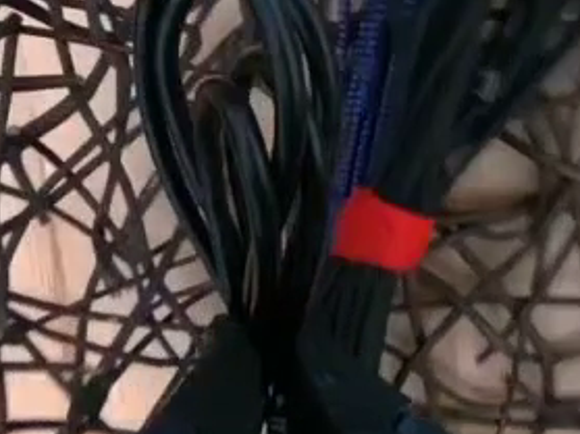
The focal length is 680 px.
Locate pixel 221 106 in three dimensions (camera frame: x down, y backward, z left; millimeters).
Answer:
(-18, -110, 11)

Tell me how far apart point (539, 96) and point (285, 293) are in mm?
128

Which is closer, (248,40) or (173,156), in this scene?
(173,156)

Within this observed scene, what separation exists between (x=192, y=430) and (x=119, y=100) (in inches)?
7.14

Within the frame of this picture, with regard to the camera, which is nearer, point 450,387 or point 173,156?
point 173,156

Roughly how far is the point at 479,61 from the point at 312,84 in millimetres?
82

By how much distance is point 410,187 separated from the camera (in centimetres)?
17.7

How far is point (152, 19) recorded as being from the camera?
0.354ft

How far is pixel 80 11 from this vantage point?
0.739 feet

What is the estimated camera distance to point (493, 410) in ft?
0.76

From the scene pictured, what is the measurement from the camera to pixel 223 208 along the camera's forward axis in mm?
110

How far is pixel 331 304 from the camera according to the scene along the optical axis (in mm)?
183

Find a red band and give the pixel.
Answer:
(379, 233)

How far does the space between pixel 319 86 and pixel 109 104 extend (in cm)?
14.1

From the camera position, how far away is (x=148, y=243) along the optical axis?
0.24m

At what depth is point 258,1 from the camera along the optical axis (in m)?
0.11

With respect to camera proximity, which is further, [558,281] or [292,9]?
[558,281]

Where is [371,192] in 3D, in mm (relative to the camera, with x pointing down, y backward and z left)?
(-6, -178, -20)
